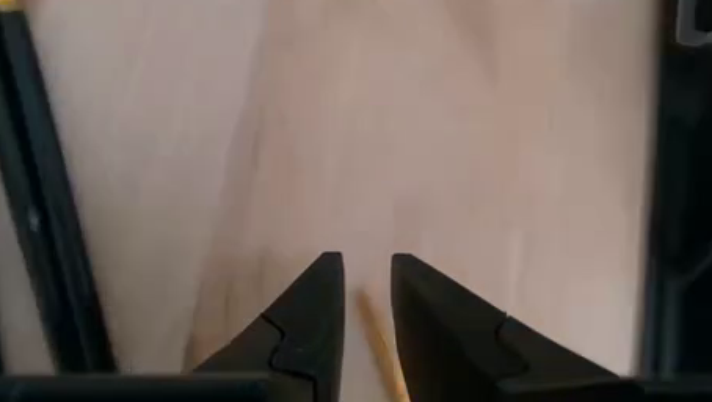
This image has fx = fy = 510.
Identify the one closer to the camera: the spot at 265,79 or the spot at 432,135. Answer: the spot at 265,79
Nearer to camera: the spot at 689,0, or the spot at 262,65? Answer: the spot at 262,65
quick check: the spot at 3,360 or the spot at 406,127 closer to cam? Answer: the spot at 3,360
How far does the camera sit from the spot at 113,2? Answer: 11.0 cm
